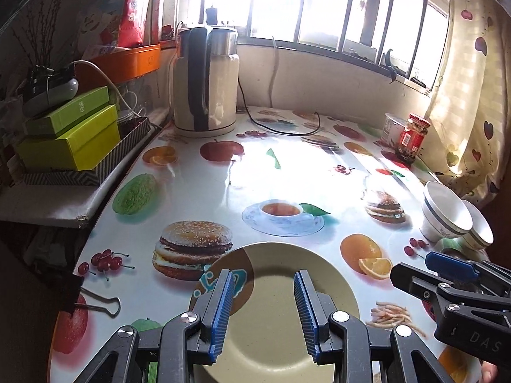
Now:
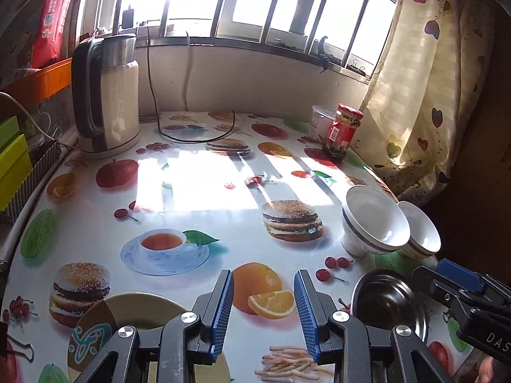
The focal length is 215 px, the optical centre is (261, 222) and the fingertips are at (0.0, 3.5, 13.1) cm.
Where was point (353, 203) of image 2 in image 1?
[431, 194]
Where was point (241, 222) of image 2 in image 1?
[344, 202]
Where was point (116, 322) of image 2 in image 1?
[253, 268]
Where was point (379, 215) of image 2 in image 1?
[450, 206]
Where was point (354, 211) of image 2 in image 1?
[434, 200]
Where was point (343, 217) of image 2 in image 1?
[425, 205]
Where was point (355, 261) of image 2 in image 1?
[430, 245]
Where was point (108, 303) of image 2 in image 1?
[246, 250]
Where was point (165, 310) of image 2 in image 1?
[306, 258]
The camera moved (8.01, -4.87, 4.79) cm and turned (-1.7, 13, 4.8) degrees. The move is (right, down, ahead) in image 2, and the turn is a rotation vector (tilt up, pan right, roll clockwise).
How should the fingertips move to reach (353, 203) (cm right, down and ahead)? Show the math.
Match in image 1: (431, 194)
Lens distortion: too large to triangulate
Depth by eye ≈ 28.1 cm
Right of the camera ≈ 12.8 cm
Down from the camera ≈ -2.6 cm
Offset = (right, down, depth) - fingertips = (12.8, -2.6, 28.1) - (0.0, 3.5, 13.1) = (12.8, -6.1, 15.0) cm
Would the fingertips close on that exact spot? no
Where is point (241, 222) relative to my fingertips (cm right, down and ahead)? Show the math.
Match in image 1: (344, 202)
Lens distortion: too large to triangulate
Depth by eye ≈ 29.0 cm
Right of the camera = (x - centre x) * depth / focal length = (241 - 261) * 29.0 / 215 = -2.7 cm
Down from the camera = (y - centre y) * depth / focal length = (222 - 222) * 29.0 / 215 = 0.0 cm
Offset = (right, down, depth) - fingertips = (-2.7, 0.0, 29.0) - (0.0, 3.5, 13.1) = (-2.7, -3.5, 15.9) cm
Would the fingertips close on that exact spot? no
